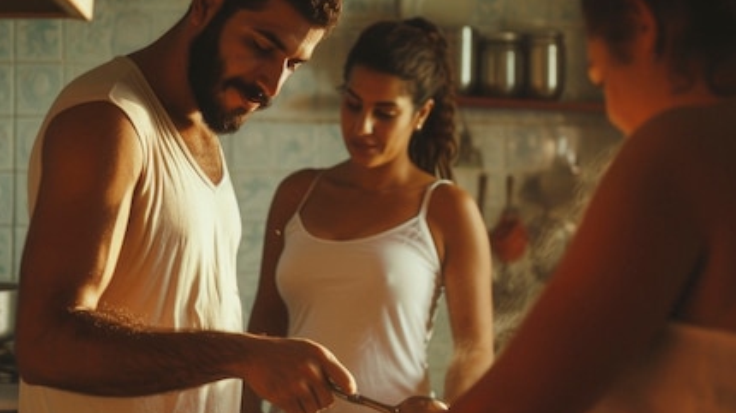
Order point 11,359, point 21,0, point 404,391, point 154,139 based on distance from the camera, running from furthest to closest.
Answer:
point 11,359
point 404,391
point 154,139
point 21,0

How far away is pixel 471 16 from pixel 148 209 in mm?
2225

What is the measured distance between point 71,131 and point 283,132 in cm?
204

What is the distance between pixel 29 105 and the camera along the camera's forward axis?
136 inches

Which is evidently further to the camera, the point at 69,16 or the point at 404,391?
the point at 404,391

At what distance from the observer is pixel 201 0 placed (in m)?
1.75

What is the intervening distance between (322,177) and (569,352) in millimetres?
1750

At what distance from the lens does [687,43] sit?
0.89 meters

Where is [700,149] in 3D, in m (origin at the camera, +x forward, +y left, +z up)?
(0.83, -0.24, 0.04)

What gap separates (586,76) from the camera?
382 centimetres

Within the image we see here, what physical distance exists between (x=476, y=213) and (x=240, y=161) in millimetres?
1229

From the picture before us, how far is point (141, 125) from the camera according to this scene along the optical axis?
1.60 meters

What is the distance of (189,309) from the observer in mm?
1708

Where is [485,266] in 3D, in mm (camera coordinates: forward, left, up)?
(2481, -251, -128)

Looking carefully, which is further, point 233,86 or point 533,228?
point 533,228

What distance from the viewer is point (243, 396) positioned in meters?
2.45

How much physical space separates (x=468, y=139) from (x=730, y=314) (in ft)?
9.26

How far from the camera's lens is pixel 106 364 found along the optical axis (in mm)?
1451

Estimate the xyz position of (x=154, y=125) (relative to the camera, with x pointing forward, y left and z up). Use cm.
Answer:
(166, 31, 12)

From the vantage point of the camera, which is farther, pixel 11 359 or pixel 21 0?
pixel 11 359

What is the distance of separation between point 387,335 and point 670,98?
1.48m

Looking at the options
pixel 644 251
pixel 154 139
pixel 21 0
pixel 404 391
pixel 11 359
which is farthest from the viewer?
pixel 11 359

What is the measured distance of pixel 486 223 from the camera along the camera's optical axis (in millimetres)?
3701
